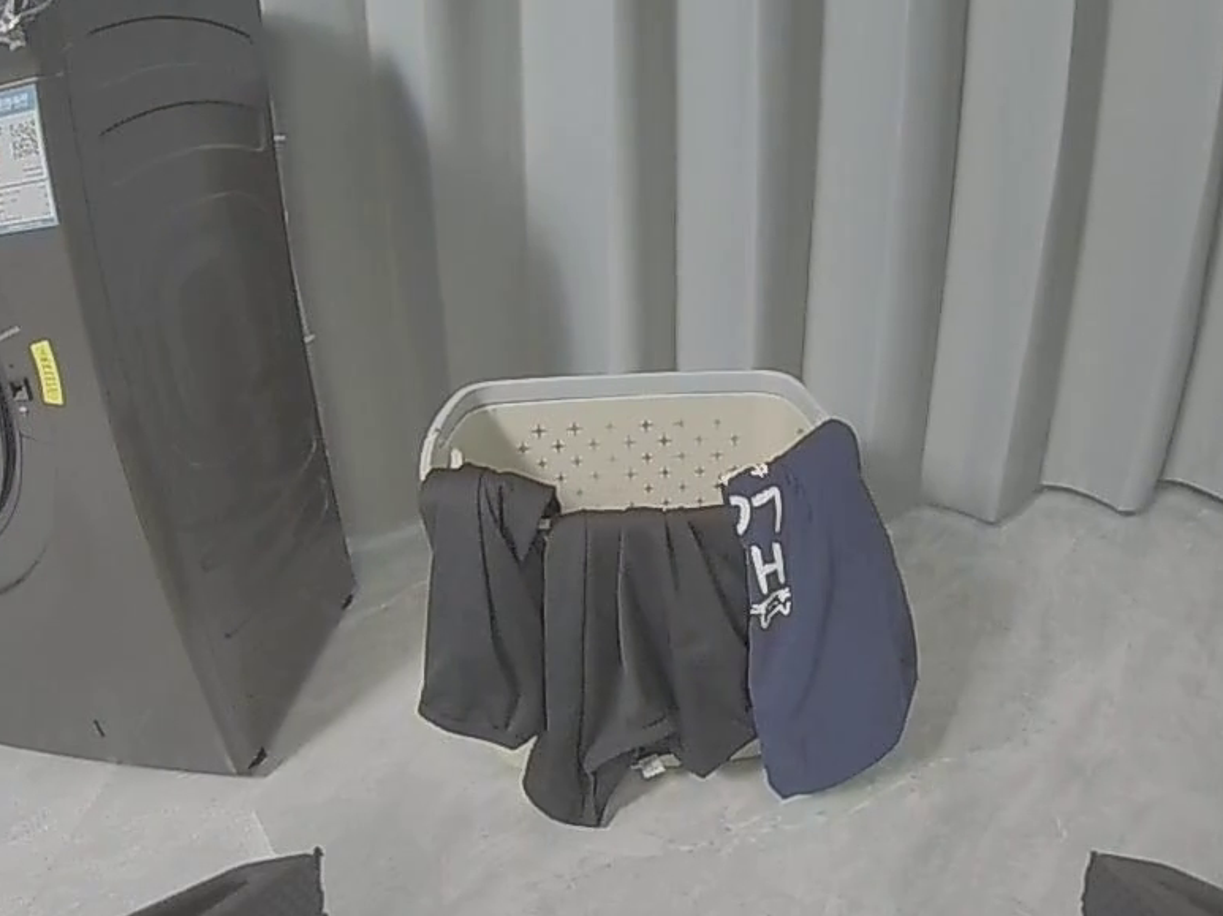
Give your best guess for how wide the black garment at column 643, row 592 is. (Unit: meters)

~0.174 meters

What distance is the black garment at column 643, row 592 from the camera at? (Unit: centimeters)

~69.5 centimeters

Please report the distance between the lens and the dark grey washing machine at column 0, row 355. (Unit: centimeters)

~58.3 centimeters

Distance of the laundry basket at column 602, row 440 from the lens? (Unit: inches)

~36.5 inches

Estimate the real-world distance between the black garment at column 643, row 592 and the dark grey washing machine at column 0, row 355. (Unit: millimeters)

~600 millimeters

